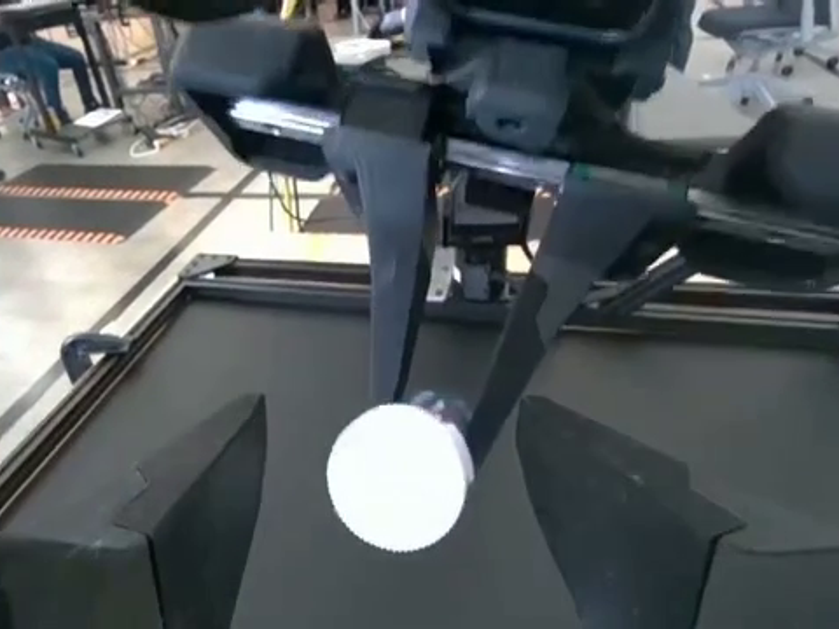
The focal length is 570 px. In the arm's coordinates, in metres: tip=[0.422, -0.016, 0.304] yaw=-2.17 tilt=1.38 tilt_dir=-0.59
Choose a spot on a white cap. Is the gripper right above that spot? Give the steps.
White cap: at (401, 462)
Going straight down, the gripper lands at: (394, 418)
Gap right in the image ≈ 0.001 m
Gap up in the image ≈ -0.008 m
Image right, in the arm's axes = (cos(yaw), sin(yaw)) = (cos(-2.17), sin(-2.17)) = (-0.564, -0.826)
Image up, in the arm's axes = (-sin(yaw), cos(yaw)) = (0.826, -0.564)
Move = gap right * image right + gap up * image up = 0.001 * (-0.564, -0.826) + (-0.008) * (0.826, -0.564) = (-0.007, 0.004) m
New position = tip + move = (0.422, -0.016) + (-0.007, 0.004) = (0.415, -0.012) m
Distance to move = sqrt((-0.007)^2 + 0.004^2) = 0.008 m
Lined up (within 0.02 m)? 0.008 < 0.02, so yes
